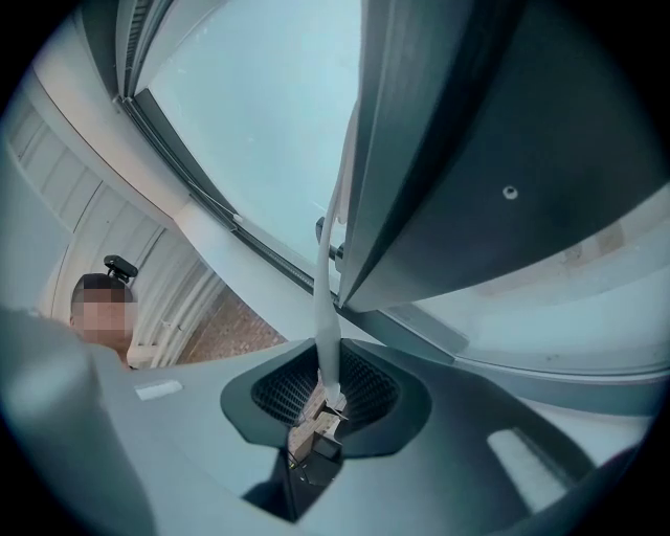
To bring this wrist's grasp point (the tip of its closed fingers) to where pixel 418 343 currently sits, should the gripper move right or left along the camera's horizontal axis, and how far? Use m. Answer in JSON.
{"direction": "right", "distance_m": 0.398}

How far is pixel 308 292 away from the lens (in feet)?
2.486

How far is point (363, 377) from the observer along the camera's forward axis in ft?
0.243

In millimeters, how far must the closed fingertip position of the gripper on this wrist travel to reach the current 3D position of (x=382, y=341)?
663

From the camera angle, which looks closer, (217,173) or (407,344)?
(217,173)

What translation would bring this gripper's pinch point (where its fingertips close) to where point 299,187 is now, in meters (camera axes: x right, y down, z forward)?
(-0.048, -0.169, 0.120)

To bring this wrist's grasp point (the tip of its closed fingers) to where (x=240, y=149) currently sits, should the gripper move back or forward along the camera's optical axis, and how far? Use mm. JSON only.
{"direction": "forward", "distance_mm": 111}

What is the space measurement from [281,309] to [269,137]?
2.335ft

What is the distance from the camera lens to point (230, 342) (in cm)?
156.0

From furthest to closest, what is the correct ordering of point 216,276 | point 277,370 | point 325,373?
1. point 216,276
2. point 325,373
3. point 277,370

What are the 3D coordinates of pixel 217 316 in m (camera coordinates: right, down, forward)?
(-1.492, 0.675, 1.651)

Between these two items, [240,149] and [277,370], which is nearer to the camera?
[277,370]

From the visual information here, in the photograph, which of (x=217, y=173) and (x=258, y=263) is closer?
(x=217, y=173)

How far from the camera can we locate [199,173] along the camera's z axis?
515 millimetres

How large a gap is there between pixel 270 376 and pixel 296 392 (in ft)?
0.098

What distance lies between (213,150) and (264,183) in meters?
0.204

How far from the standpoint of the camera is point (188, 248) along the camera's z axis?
4.602ft

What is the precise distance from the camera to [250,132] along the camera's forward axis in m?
0.166

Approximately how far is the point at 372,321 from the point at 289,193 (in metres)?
0.624

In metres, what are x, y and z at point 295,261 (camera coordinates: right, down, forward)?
(-0.186, -0.009, 0.717)

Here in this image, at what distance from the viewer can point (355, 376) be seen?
3.17 inches

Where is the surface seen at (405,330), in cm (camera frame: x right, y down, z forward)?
(32.7, 31.5, 67.0)

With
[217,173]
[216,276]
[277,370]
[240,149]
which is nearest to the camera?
[277,370]

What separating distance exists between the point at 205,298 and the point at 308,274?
1.725 m

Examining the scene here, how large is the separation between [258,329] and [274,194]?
177.4 cm

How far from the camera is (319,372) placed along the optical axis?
98mm

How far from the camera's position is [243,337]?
158.5 cm
